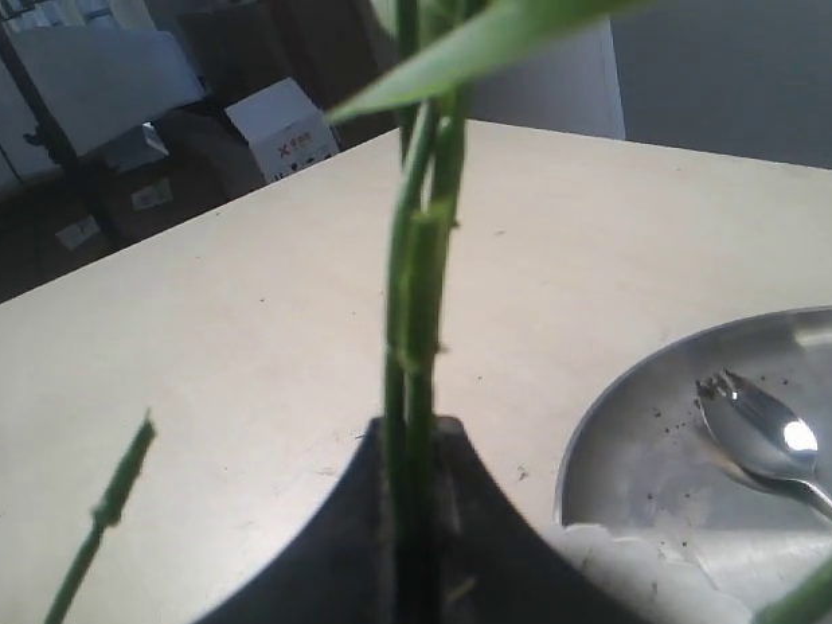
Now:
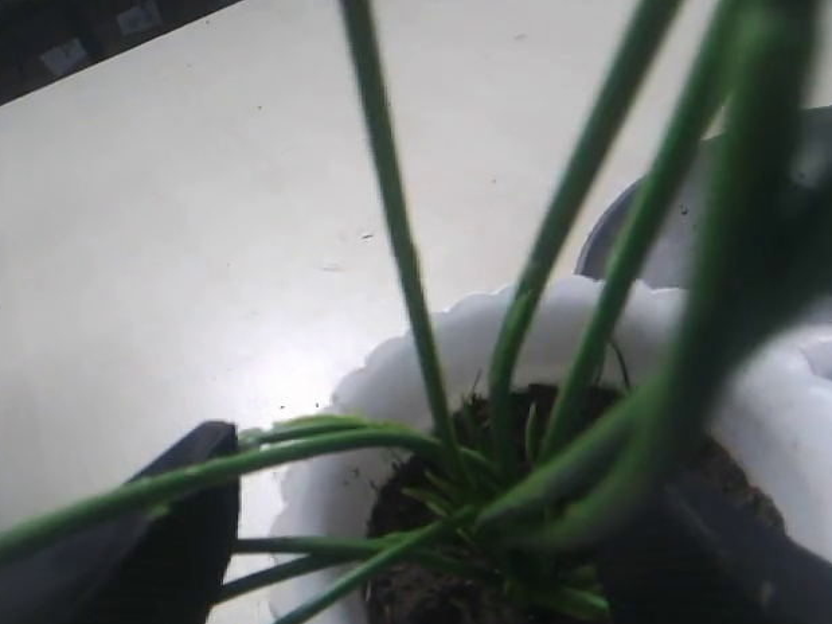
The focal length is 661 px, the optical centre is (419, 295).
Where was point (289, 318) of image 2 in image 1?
[283, 527]
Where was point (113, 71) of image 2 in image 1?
[125, 262]
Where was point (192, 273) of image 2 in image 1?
[190, 477]
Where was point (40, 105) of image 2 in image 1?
[54, 296]
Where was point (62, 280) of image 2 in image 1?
[62, 484]
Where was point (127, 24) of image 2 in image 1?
[140, 201]
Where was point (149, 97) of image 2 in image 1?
[158, 289]
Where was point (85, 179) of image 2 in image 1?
[91, 374]
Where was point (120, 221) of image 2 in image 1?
[122, 419]
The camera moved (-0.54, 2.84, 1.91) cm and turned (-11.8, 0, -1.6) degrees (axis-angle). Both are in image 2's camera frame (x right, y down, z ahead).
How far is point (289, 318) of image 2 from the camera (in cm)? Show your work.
In image 1: (283, 527)
Lens distortion: small
With the camera's turn undone = (283, 527) rotated by (11.8, 0, 1.6) degrees = (285, 379)
Shift in y = 379 - 318 = 61 px
Pixels from centre = 379 - 295 = 84 px
Depth = (focal length * move down - pixels from centre * move ahead) / shift = (661 * 2.84 - 84 * 1.91) / 61 = (1877.24 - 160.44) / 61 = 1716.8 / 61 = 28.1 cm
